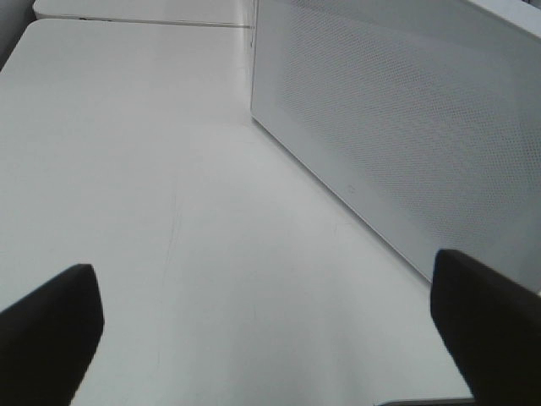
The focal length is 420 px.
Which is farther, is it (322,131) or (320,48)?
(322,131)

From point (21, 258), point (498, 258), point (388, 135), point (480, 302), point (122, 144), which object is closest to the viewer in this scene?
point (480, 302)

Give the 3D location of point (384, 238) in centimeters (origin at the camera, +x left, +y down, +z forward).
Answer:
(-11.9, 5.6, 43.0)

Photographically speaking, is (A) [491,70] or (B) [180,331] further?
(B) [180,331]

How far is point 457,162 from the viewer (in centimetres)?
30.9

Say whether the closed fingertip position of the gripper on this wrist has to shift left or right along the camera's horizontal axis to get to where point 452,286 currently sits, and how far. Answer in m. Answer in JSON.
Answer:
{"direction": "right", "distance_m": 0.048}

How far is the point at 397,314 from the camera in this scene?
382mm

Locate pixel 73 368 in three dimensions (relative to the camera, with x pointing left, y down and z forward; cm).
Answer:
(4.8, 4.6, 10.5)

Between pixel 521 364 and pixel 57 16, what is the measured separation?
2.479 ft

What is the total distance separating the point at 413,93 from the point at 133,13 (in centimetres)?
53.7

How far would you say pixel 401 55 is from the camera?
309 millimetres

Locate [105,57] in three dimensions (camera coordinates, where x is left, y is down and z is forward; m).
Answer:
(0.234, -0.181, 0.602)

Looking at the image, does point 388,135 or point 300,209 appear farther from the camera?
point 300,209

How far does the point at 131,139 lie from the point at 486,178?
1.251 ft

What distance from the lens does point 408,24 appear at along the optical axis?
0.292 m

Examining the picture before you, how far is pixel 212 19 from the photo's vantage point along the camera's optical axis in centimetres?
69.5

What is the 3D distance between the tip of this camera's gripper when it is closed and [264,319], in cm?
26.4

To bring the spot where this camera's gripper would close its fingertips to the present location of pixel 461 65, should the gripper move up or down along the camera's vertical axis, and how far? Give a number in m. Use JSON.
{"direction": "up", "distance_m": 0.109}

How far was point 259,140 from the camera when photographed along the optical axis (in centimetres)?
51.7

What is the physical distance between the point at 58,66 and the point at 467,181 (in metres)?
0.538

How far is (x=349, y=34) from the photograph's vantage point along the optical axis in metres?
0.340

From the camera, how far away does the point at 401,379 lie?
34.6cm

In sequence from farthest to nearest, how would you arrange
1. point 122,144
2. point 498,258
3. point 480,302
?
point 122,144 → point 498,258 → point 480,302

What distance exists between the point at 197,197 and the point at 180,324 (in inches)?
5.51

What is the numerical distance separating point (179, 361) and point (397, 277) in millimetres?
215

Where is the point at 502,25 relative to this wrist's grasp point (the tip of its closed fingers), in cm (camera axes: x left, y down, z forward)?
(-13.3, -12.2, 12.0)

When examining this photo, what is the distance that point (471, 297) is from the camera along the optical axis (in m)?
0.102
